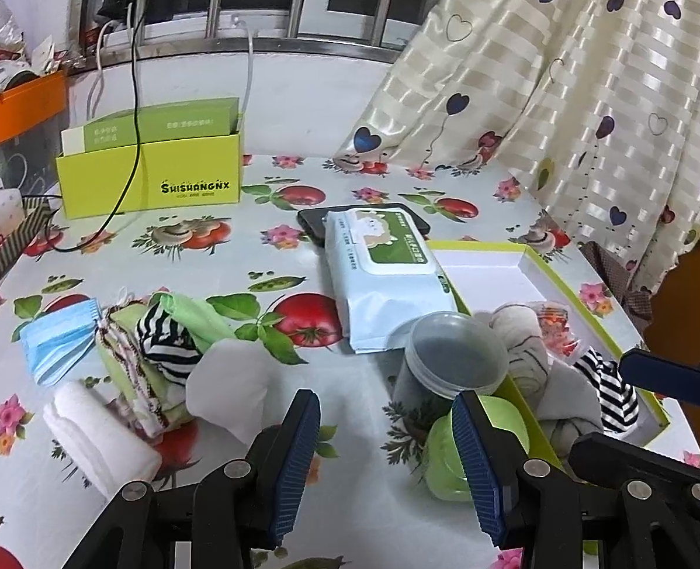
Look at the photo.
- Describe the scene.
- A table with a tomato-and-flower print cover holds a pile of cloth items, a pack of wipes, a dark phone and some containers. An open box on the right holds more fabric items, and a yellow-green box stands at the back near a window. Black gripper jaws reach in from the bottom edge.
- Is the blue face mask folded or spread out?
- The blue face mask is folded up.
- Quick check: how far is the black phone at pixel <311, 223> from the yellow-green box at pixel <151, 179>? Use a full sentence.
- A string stretched from the black phone at pixel <311, 223> to the yellow-green box at pixel <151, 179> would measure 0.227 m.
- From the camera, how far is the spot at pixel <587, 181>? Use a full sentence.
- The spot at pixel <587, 181> appears at a camera distance of 0.697 m.
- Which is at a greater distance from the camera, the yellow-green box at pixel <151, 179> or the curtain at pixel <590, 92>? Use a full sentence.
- Measured from the camera, the farther of the yellow-green box at pixel <151, 179> and the curtain at pixel <590, 92> is the curtain.
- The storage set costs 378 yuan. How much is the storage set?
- 378 yuan
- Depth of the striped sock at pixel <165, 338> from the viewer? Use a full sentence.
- The distance from the camera to the striped sock at pixel <165, 338> is 0.200 m.
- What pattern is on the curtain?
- The curtain is cream with shiny stripes and heart-shaped balloon designs.
